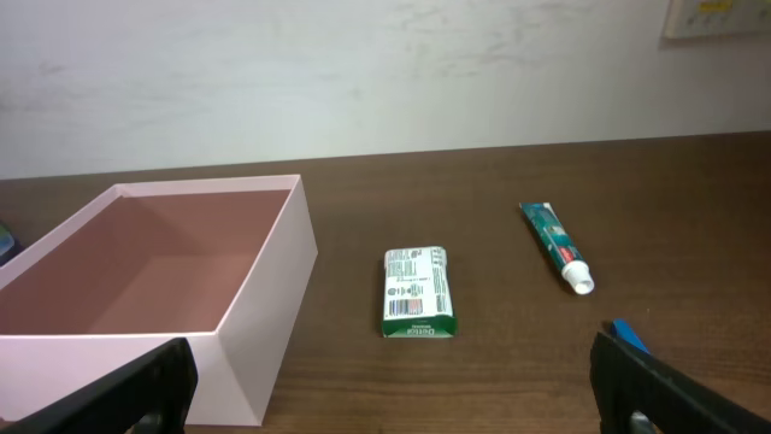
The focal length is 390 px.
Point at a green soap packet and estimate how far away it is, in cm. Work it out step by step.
Location: (418, 315)
Edge pixels: (384, 291), (448, 291)
Apparent size = 448 - 384 = 64 px
Real size ≈ 5.1 cm
Depth = focal length × real size / apparent size = 390 × 5.1 / 64 = 31.1 cm
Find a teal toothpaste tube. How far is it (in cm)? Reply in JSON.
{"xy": [539, 212], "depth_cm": 41.4}
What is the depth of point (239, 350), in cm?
23.2
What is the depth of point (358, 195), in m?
0.515
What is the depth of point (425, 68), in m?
0.552
